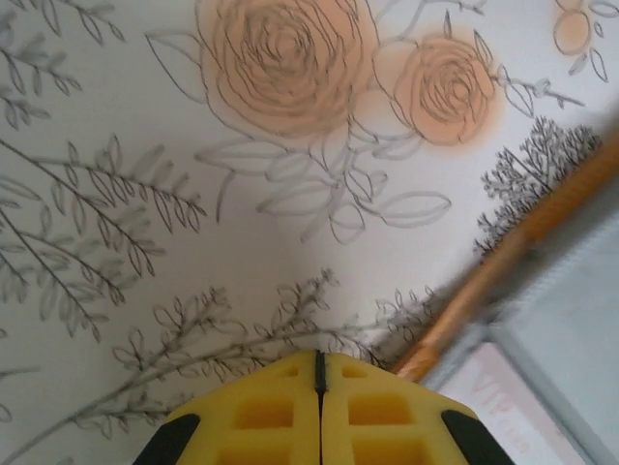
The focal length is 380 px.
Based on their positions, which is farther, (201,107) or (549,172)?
(549,172)

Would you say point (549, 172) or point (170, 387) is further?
point (549, 172)

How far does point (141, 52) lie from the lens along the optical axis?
7.4 cm

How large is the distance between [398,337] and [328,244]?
0.03 metres

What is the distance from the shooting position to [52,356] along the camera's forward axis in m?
0.08

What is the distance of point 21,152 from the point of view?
0.07 metres

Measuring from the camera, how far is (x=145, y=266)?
80 millimetres

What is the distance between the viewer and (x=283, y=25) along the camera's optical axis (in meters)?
0.08

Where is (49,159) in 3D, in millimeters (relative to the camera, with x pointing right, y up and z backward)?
(-51, 14, -73)

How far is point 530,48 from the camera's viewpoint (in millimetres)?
100

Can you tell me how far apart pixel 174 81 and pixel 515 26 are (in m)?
0.09

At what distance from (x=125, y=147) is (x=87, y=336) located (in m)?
0.04

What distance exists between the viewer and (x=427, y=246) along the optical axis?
0.10 metres

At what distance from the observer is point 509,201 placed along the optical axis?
4.13 inches

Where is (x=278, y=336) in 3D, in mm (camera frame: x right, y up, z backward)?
(-8, -25, -91)

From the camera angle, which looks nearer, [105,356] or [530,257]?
[105,356]

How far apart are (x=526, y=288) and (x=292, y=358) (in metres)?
0.07

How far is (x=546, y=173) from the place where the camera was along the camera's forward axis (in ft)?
0.35

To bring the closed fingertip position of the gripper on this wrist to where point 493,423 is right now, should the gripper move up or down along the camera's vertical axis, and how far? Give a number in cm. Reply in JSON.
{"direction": "down", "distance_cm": 2.5}

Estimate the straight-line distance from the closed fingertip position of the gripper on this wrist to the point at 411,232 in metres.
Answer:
0.04

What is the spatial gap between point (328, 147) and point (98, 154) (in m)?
0.05

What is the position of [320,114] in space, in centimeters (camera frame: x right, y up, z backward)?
(0.2, 2.7, -8.6)

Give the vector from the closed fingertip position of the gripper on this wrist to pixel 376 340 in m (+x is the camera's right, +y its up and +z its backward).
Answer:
(0.015, 0.006, -0.006)

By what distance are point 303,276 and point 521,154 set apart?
7.0 centimetres

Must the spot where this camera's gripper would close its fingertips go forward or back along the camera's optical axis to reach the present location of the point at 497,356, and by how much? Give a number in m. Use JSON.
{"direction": "forward", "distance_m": 0.018}
